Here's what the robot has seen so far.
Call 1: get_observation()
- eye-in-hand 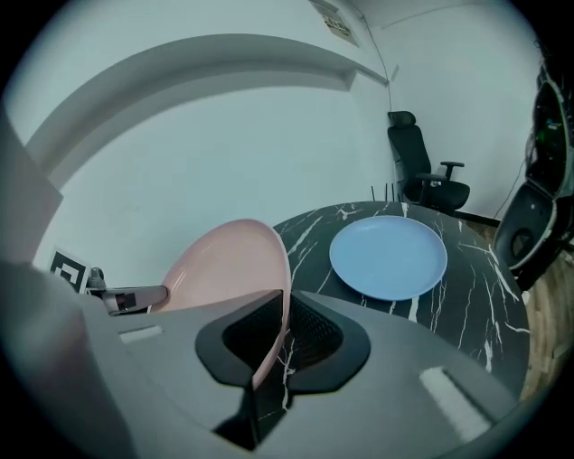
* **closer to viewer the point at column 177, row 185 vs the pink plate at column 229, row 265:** The pink plate at column 229, row 265.
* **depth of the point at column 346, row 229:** 0.341 meters.
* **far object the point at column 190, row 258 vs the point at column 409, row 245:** The point at column 409, row 245.
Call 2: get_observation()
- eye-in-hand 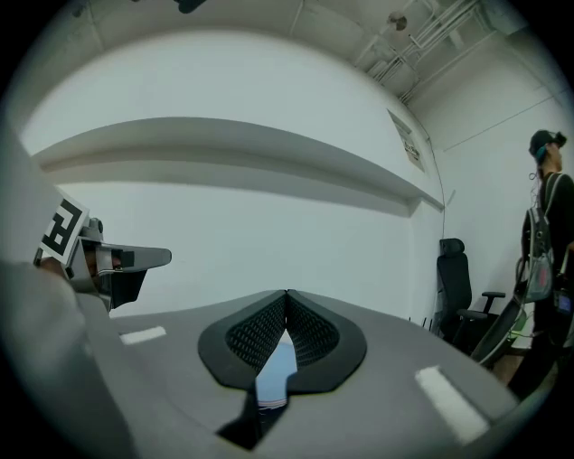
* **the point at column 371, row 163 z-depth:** 0.486 meters.
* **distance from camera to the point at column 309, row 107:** 0.415 meters.
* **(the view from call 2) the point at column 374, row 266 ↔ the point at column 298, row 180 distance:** 0.576 meters.
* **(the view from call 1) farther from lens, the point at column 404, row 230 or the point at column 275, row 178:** The point at column 275, row 178.
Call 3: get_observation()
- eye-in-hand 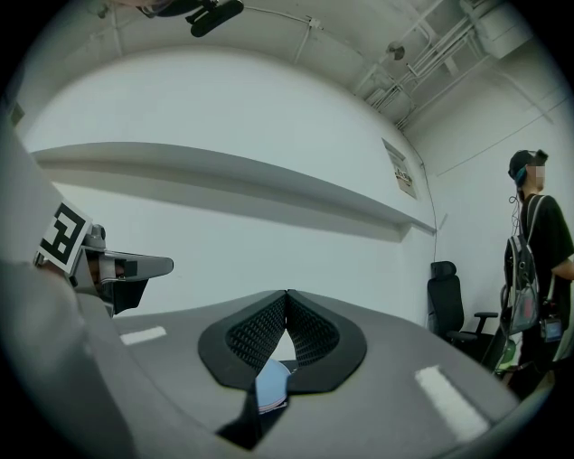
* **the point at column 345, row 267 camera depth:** 0.644 meters.
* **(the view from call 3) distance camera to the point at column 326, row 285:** 0.587 meters.
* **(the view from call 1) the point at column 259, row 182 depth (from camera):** 0.523 meters.
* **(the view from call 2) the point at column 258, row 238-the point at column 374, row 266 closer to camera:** The point at column 258, row 238.
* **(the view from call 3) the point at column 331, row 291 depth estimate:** 0.586 meters.
